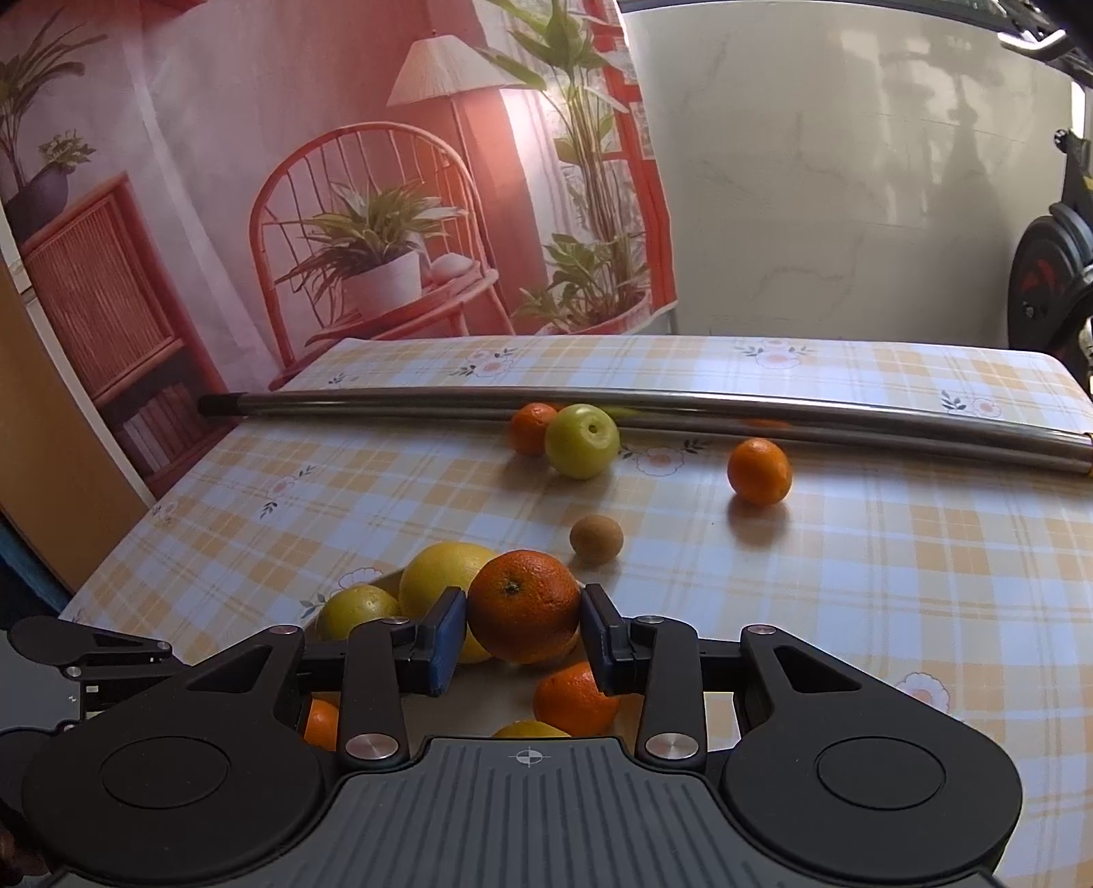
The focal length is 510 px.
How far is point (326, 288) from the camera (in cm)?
74.6
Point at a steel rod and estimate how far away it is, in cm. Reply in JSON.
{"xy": [905, 429], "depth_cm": 25.3}
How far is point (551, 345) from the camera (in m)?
0.506
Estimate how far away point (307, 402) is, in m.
0.505
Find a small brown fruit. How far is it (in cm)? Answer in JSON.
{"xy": [598, 535], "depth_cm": 26.5}
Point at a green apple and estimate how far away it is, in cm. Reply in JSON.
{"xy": [582, 436], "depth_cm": 30.6}
